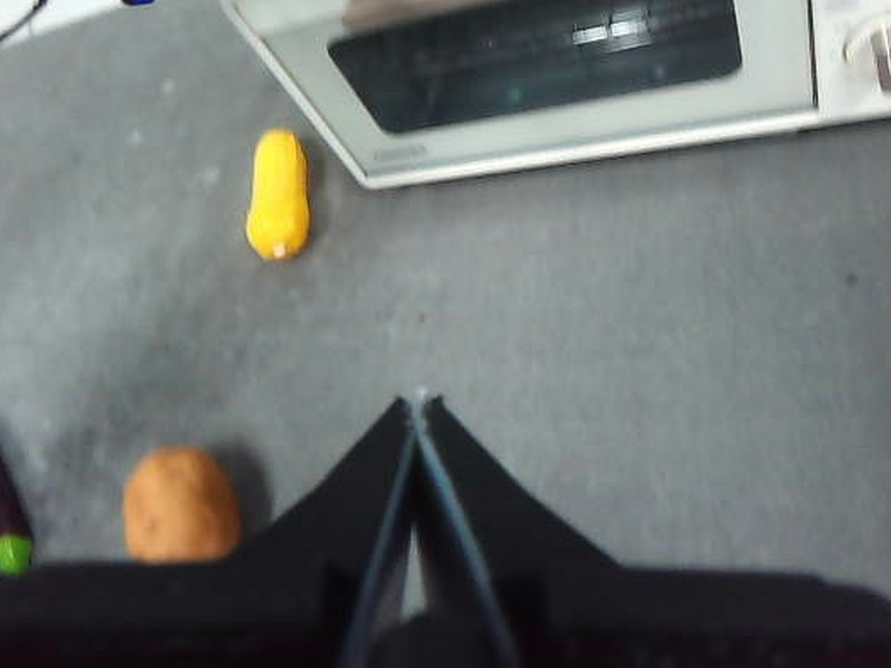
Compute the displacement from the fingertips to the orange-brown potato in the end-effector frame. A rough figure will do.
left 136 millimetres, then down 213 millimetres, then forward 249 millimetres
